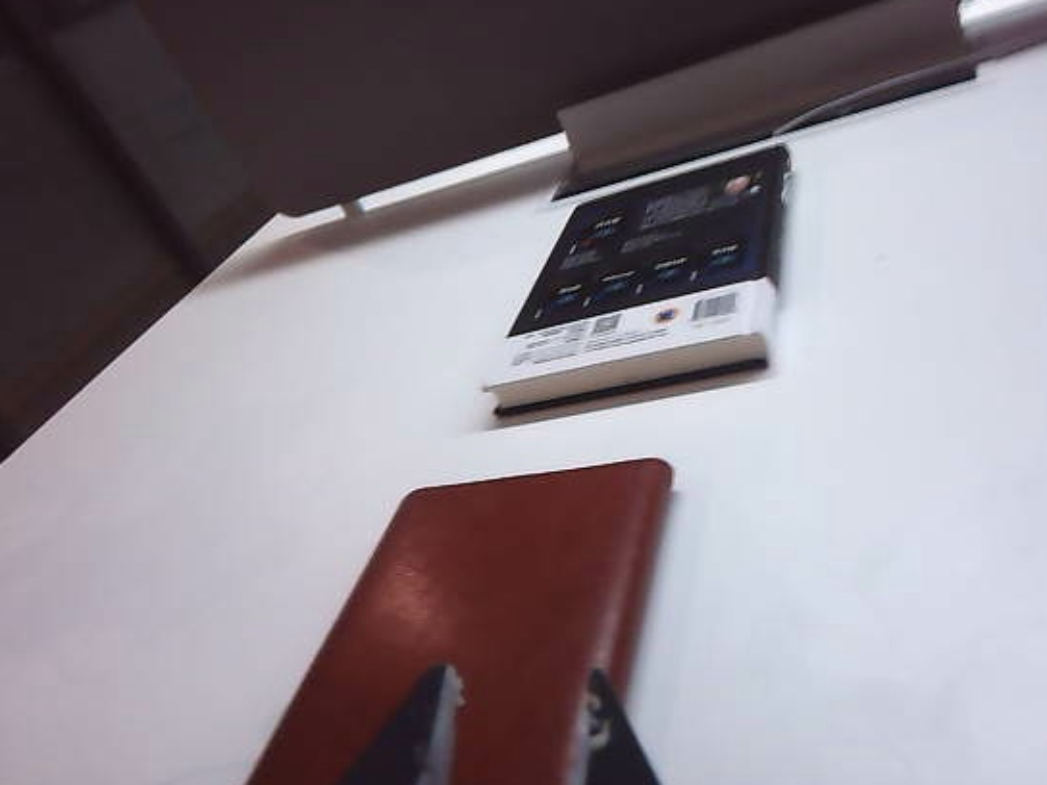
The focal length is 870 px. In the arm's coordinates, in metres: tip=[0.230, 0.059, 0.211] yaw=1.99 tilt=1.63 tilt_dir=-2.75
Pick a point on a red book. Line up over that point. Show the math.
Red book: pixel (487, 620)
Where the gripper would land: below the image
Error right in the image ≈ -0.120 m
Error up in the image ≈ 0.198 m
Image right, in the arm's axes = (cos(yaw), sin(yaw)) = (cos(1.99), sin(1.99)) = (-0.407, 0.913)
Image up, in the arm's axes = (-sin(yaw), cos(yaw)) = (-0.913, -0.407)
Move = error right × image right + error up × image up = -0.120 × (-0.407, 0.913) + 0.198 × (-0.913, -0.407) = (-0.132, -0.190) m
Target = tip + move = (0.230, 0.059) + (-0.132, -0.190) = (0.098, -0.131) m
Distance to move = √((-0.132)² + (-0.190)²) = 0.231 m
Lined up before moving (within 0.02 m)? 0.231 ≥ 0.02, so no
